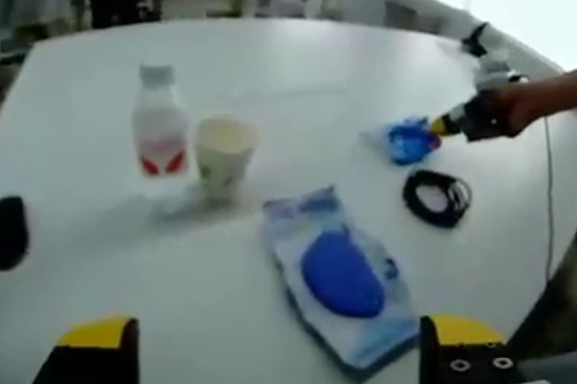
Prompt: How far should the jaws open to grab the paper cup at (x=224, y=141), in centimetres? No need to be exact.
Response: 6 centimetres

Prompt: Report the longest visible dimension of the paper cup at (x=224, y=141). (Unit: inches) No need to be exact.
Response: 4 inches

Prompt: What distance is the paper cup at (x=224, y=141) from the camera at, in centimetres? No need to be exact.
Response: 35 centimetres

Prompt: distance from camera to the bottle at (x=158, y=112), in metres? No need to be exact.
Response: 0.28 metres

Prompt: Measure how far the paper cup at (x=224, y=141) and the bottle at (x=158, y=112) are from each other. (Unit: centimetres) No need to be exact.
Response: 9 centimetres

